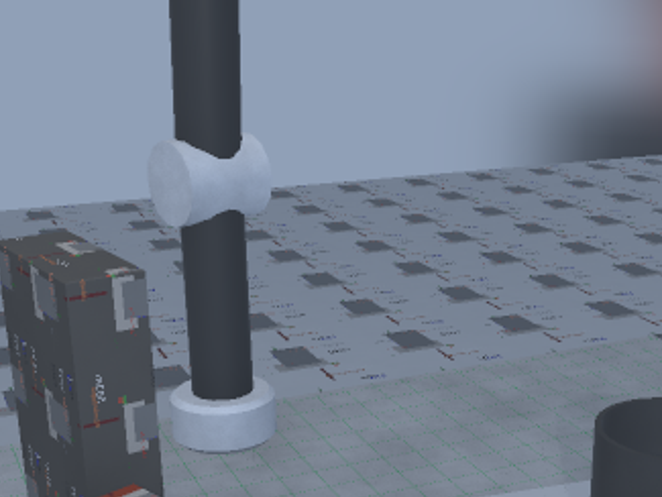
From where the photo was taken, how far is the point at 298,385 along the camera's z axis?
2.900 m

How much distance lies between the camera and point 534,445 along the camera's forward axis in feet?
2.545

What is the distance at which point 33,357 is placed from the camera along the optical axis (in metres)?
0.564

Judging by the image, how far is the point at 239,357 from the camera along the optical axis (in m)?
0.778

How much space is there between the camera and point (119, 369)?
0.528m

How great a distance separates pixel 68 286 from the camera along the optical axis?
50.7 centimetres
